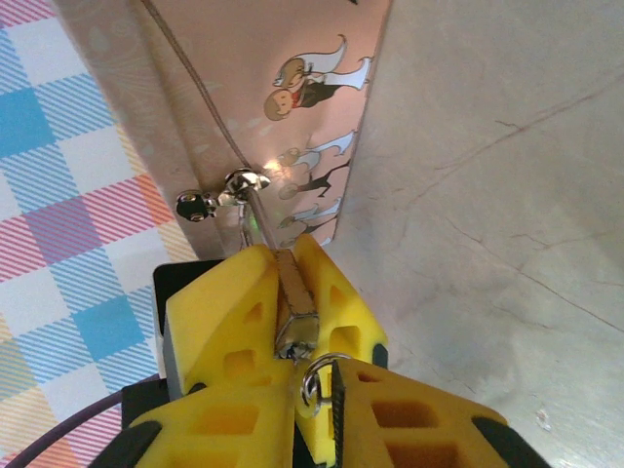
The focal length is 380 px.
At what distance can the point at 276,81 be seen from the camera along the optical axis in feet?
0.391

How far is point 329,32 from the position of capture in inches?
4.48

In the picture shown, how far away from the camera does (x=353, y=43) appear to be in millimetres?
121

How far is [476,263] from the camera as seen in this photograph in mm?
123

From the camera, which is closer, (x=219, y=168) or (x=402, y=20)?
(x=402, y=20)

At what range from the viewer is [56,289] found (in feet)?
2.000

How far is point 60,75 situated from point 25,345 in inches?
16.96

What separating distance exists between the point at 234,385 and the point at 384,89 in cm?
11.0

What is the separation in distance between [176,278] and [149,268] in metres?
0.498

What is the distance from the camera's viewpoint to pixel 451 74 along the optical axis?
0.102 m

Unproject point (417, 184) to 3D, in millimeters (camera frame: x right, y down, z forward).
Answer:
(40, -18, 139)

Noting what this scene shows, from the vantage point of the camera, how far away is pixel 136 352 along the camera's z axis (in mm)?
649

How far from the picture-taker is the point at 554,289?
9.7cm

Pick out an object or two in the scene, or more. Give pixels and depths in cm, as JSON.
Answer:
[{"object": "tiny slim key", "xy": [304, 393], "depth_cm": 10.2}]

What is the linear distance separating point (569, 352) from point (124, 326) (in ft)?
2.201

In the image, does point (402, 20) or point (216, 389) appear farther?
point (402, 20)

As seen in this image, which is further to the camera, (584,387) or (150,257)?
(150,257)

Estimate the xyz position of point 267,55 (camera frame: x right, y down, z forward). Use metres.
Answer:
(-0.012, -0.052, 0.110)
